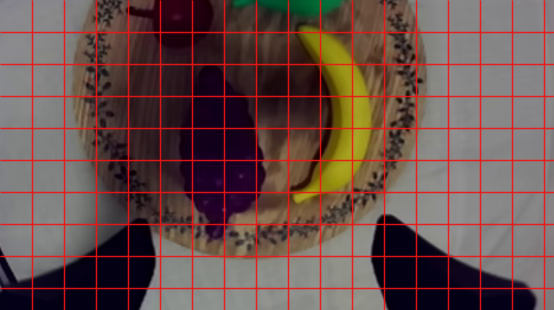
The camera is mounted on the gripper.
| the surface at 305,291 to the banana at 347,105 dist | 19 cm |
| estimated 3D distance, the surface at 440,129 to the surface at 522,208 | 20 cm |
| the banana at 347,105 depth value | 26 cm |
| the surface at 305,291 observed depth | 34 cm |
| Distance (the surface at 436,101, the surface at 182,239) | 27 cm |
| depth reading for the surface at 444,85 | 31 cm |
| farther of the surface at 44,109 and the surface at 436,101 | the surface at 436,101 |
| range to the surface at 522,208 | 39 cm |
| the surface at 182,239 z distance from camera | 29 cm |
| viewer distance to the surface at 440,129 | 32 cm |
